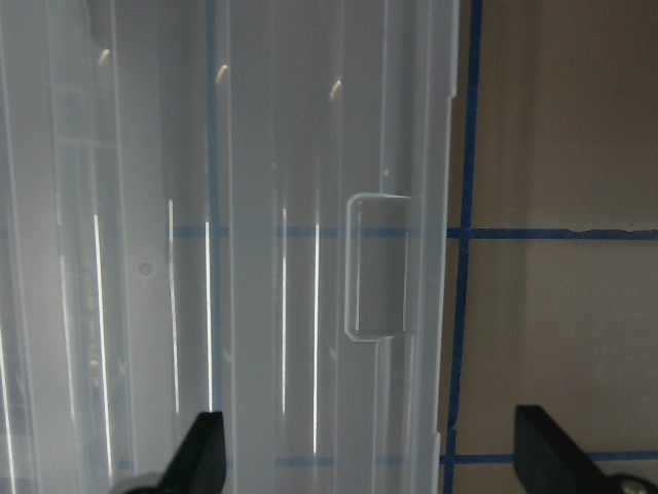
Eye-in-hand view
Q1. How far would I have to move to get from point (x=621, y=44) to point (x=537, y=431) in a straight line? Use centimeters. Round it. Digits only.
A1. 45

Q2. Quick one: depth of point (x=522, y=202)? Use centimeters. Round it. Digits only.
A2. 47

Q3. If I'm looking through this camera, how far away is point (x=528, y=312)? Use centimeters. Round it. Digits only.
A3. 48

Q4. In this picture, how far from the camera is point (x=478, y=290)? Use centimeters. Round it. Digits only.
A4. 48

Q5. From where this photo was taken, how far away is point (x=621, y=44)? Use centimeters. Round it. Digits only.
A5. 45

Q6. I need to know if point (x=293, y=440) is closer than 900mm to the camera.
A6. Yes

